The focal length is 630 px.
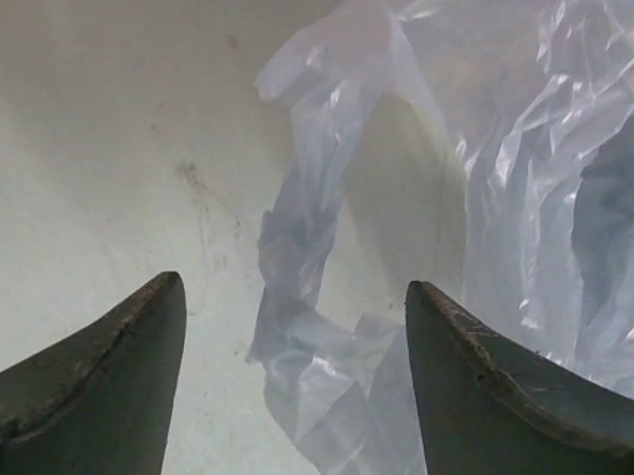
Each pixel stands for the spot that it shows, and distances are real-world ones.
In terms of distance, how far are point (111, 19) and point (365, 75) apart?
0.155 meters

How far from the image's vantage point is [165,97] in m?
0.263

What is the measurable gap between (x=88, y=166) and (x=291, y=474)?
0.530 feet

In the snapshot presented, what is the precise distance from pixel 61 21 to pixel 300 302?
6.35 inches

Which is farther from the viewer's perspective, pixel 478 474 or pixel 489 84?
pixel 489 84

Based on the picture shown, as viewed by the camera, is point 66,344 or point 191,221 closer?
point 66,344

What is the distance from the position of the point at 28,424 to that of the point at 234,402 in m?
0.208

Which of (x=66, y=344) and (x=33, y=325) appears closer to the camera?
(x=66, y=344)

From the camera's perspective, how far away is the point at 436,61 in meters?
0.141

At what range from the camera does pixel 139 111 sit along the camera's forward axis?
0.254 meters

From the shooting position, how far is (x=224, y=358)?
0.883 ft

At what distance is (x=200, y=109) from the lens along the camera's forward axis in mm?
276

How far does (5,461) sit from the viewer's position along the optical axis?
2.37 inches

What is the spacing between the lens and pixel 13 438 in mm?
62

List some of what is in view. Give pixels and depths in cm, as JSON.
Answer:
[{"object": "bag", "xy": [542, 144], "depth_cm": 14.3}]

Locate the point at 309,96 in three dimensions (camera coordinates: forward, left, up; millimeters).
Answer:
(139, 2, 31)

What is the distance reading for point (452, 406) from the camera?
0.107 meters

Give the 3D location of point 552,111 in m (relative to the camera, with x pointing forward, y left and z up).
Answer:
(0.144, -0.053, 0.029)
